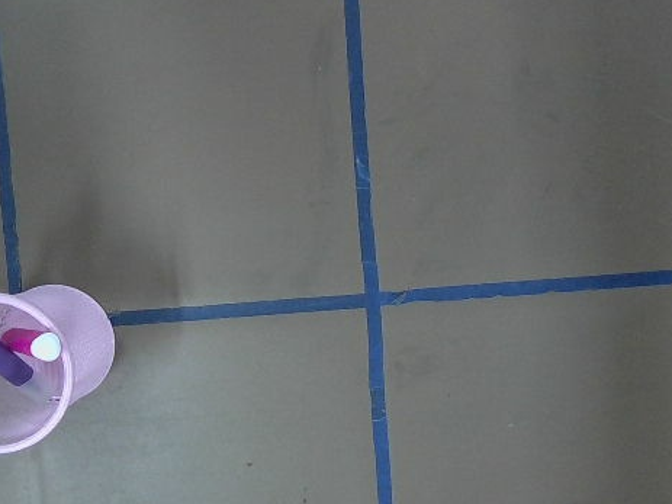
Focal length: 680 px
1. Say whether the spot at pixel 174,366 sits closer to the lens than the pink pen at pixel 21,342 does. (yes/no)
No
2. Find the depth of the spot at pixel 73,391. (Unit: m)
0.379 metres
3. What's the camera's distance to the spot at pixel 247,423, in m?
0.466 metres
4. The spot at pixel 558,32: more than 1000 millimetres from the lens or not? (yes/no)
No
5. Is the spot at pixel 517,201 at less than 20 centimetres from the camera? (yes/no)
No
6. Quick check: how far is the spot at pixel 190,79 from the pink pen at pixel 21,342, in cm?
20.3 centimetres
